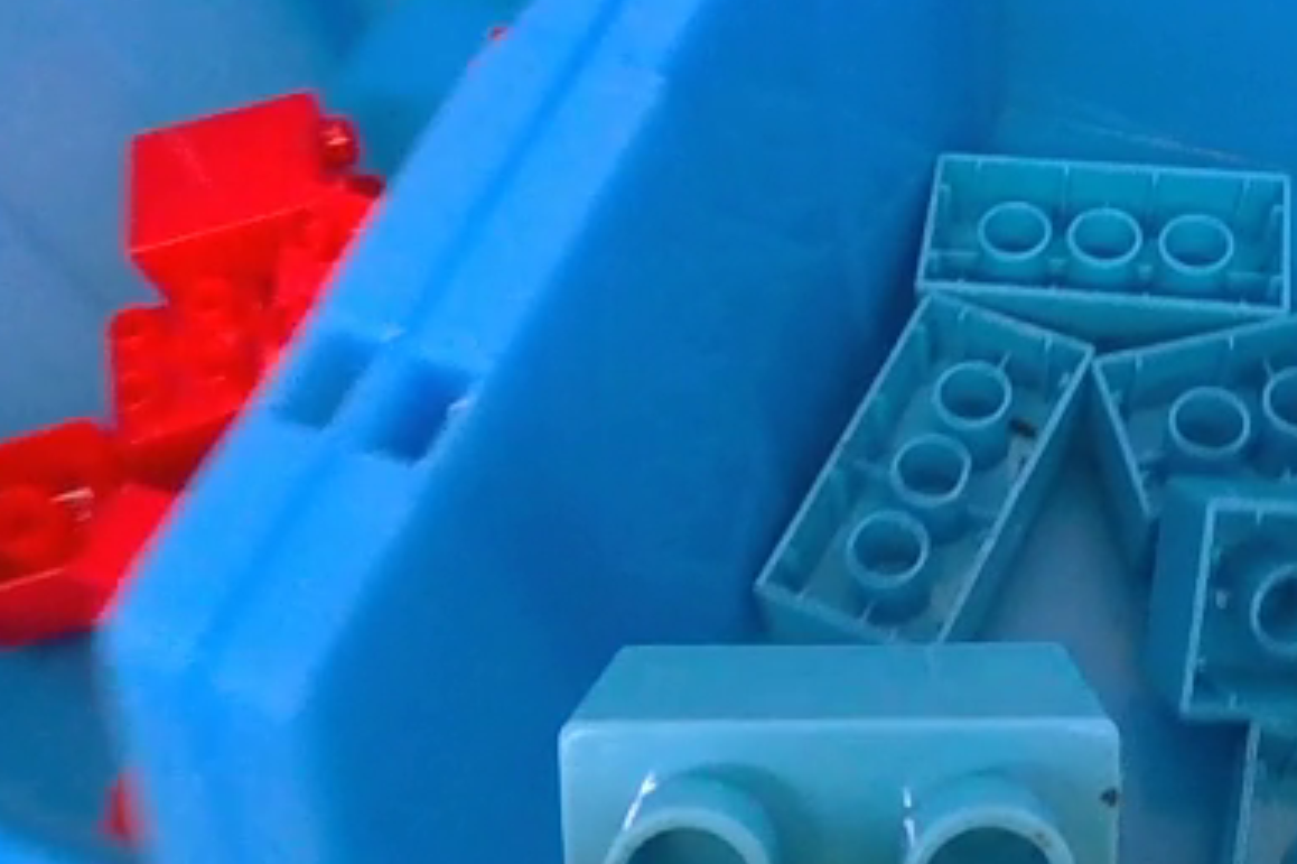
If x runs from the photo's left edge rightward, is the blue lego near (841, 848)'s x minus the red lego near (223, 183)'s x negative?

no

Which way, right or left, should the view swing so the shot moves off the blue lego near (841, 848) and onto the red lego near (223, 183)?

left

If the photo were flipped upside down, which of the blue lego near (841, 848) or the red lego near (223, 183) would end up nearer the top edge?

the blue lego

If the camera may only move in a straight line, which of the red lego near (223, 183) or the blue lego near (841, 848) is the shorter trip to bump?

the blue lego

